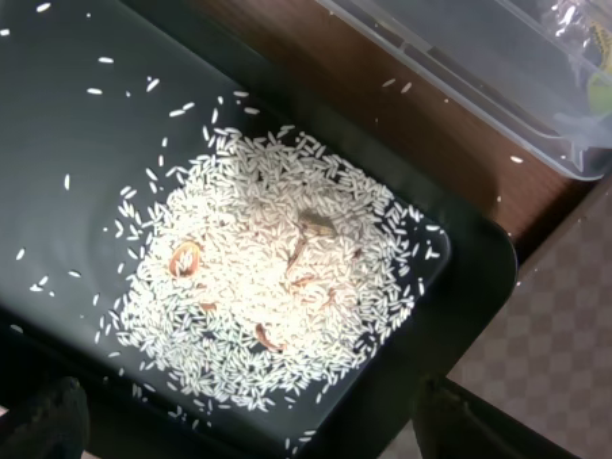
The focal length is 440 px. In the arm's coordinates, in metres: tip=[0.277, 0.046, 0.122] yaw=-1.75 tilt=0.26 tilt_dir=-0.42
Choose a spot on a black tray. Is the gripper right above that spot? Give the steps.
Black tray: pixel (22, 129)
Where the gripper would land: (229, 261)
Gap right in the picture ≈ -0.097 m
Gap up in the picture ≈ 0.064 m
Picture right, in the arm's axes = (cos(yaw), sin(yaw)) = (cos(-1.75), sin(-1.75)) = (-0.178, -0.984)
Picture up, in the arm's axes = (-sin(yaw), cos(yaw)) = (0.984, -0.178)
Move = gap right · picture right + gap up · picture up = -0.097 · (-0.178, -0.984) + 0.064 · (0.984, -0.178) = (0.080, 0.084) m
New position = tip + move = (0.277, 0.046) + (0.080, 0.084) = (0.357, 0.130) m
Length of the move = √(0.080² + 0.084²) = 0.116 m
Lined up (within 0.02 m)? 0.116 ≥ 0.02, so no
